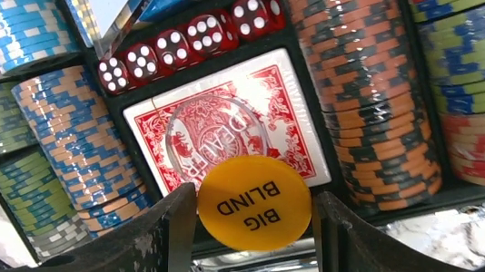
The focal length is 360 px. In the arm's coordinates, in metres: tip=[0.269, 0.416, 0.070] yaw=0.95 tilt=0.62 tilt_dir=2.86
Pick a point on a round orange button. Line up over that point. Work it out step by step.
Round orange button: at (254, 200)
Spot straight below the gripper: (260, 199)
Error right in the picture ~ -0.001 m
Error up in the picture ~ 0.000 m
Picture right, in the arm's axes = (cos(yaw), sin(yaw)) = (cos(0.95), sin(0.95)) = (0.582, 0.813)
Picture up, in the arm's axes = (-sin(yaw), cos(yaw)) = (-0.813, 0.582)
Move = error right * picture right + error up * picture up = -0.001 * (0.582, 0.813) + 0.000 * (-0.813, 0.582) = (-0.001, -0.001) m
Target = tip + move = (0.269, 0.416) + (-0.001, -0.001) = (0.268, 0.415) m
Distance to move = sqrt((-0.001)**2 + (-0.001)**2) = 0.001 m
Lined up before the move (within 0.02 m)? 0.001 < 0.02, so yes
